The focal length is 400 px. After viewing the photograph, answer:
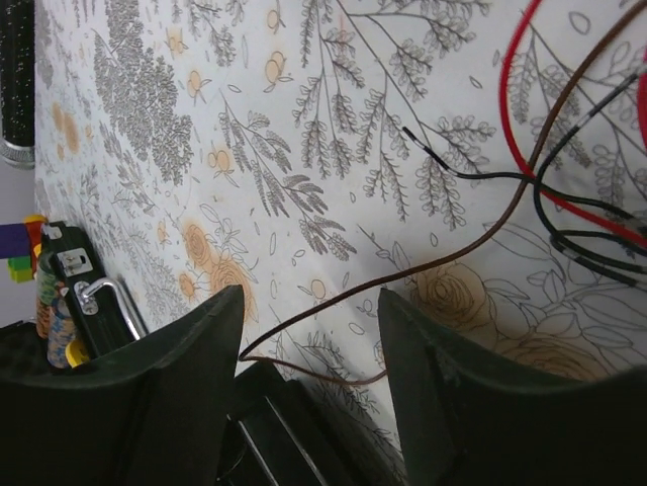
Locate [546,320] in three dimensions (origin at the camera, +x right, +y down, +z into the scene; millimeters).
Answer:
(68, 22, 116)

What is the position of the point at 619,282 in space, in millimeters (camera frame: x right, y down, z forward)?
(79, 9, 102)

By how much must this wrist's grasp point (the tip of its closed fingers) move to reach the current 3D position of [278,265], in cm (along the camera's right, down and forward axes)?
(-1.7, -0.8, 5.1)

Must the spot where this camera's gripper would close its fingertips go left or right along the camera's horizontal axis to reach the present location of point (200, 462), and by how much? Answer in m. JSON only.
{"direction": "left", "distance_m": 0.026}

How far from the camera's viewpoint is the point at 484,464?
0.064 metres

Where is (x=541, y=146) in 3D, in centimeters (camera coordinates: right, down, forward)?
(6.2, -2.7, 10.7)

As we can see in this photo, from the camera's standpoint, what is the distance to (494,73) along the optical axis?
0.111 meters

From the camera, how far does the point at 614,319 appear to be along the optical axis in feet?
0.342

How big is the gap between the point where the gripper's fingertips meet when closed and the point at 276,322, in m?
0.070

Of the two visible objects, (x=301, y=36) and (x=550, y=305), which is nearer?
(x=550, y=305)

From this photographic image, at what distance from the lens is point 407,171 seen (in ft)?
0.452

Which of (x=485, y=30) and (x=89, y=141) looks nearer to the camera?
(x=485, y=30)

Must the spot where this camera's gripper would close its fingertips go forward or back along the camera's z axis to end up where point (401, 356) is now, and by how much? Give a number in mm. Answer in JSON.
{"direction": "back", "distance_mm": 39}

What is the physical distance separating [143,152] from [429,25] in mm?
225

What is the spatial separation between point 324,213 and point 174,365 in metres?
0.106

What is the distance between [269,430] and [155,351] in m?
0.103

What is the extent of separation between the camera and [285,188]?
0.184 metres

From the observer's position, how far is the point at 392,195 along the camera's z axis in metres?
0.144

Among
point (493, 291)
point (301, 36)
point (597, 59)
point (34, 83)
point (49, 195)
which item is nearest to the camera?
point (597, 59)

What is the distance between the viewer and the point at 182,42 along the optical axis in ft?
0.714

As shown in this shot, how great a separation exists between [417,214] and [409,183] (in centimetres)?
1.1

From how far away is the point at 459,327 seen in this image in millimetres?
137

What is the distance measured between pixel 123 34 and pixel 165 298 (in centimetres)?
18.9

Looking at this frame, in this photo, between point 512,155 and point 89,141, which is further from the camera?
point 89,141

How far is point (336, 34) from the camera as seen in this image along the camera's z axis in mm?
146

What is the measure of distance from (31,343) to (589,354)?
632 mm

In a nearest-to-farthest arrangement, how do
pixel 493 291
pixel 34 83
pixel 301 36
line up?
pixel 493 291 → pixel 301 36 → pixel 34 83
